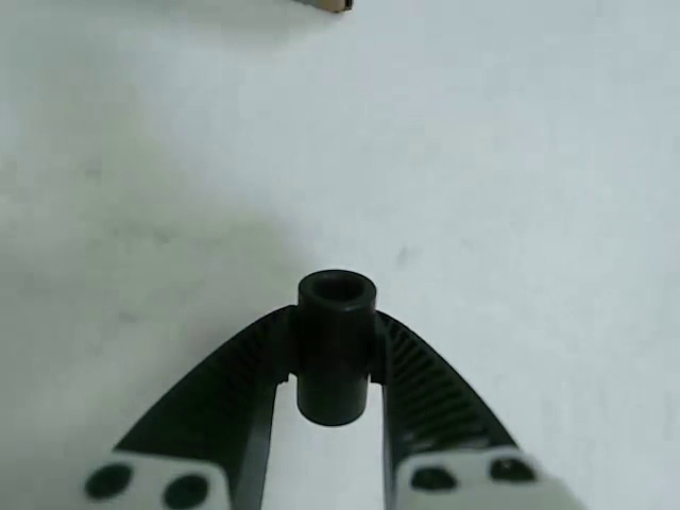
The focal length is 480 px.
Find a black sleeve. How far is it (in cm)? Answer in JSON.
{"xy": [337, 320], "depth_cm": 11.5}
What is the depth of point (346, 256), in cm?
16.4
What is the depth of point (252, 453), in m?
0.086
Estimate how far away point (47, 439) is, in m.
0.152
